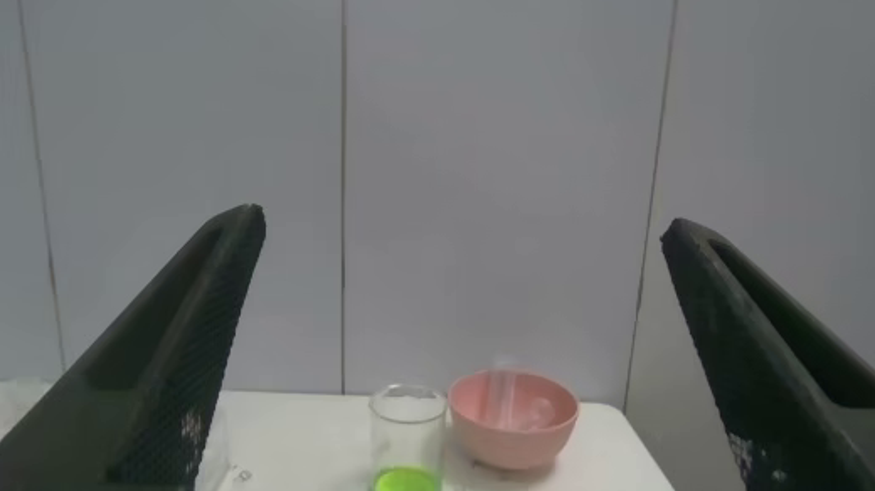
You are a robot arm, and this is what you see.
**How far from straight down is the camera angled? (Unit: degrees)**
Around 77°

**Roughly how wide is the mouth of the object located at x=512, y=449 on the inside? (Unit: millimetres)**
Around 140 mm

